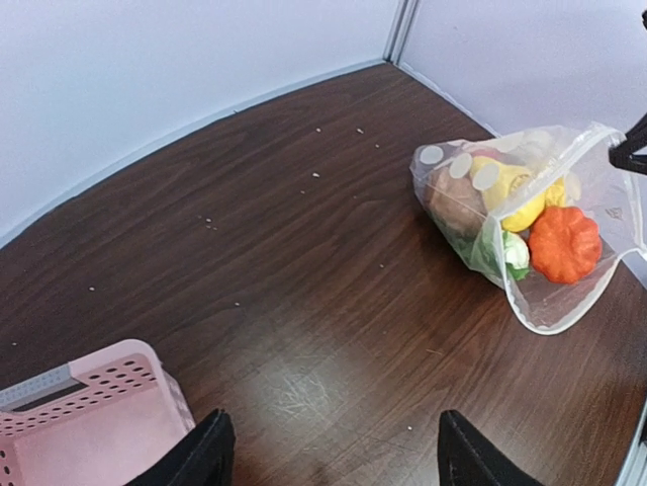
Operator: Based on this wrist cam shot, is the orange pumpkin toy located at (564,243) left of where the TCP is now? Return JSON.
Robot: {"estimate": false}
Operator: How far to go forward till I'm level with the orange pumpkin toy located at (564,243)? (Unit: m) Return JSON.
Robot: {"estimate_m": 0.200}
